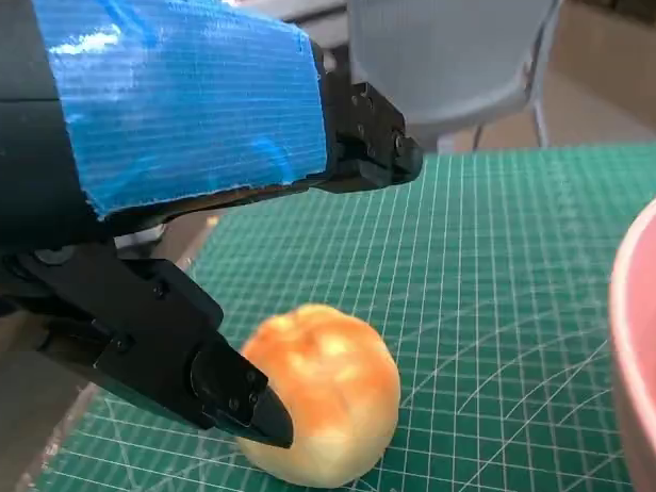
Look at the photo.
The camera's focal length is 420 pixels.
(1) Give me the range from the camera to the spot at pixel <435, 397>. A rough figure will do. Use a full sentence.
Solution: Judging by eye, the spot at pixel <435, 397> is 8 inches from the camera.
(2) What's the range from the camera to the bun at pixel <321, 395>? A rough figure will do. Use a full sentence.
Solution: The bun at pixel <321, 395> appears at a camera distance of 6 inches.
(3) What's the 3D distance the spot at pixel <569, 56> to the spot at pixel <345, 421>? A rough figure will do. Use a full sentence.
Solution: distance from the spot at pixel <569, 56> to the spot at pixel <345, 421> is roughly 102 inches
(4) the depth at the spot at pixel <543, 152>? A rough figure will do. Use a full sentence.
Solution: The estimated depth of the spot at pixel <543, 152> from the camera is 13 inches.
